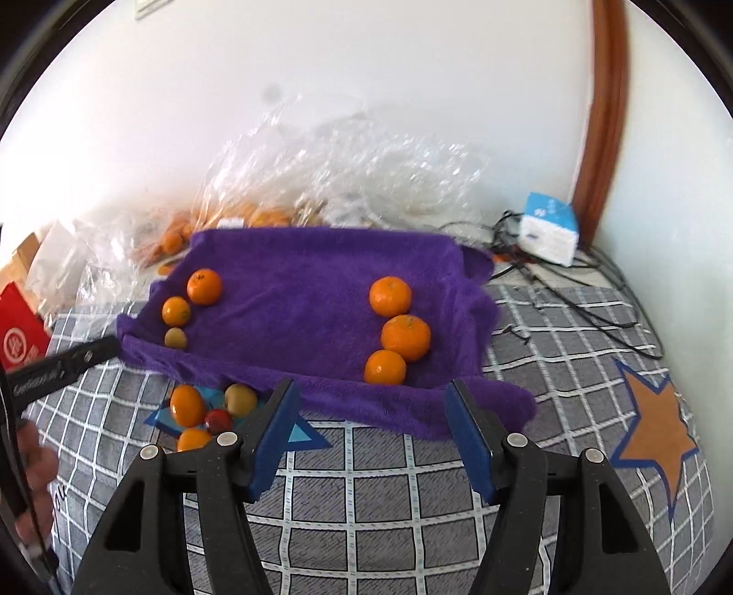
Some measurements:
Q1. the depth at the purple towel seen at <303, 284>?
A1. I'd estimate 30.3 centimetres.

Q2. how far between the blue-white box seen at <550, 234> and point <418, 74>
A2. The distance is about 30.8 centimetres.

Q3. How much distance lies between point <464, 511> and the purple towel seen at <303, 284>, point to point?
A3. It comes to 26.5 centimetres.

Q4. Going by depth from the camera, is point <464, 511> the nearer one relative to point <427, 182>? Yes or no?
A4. yes

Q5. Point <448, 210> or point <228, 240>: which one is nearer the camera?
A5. I'd say point <228, 240>.

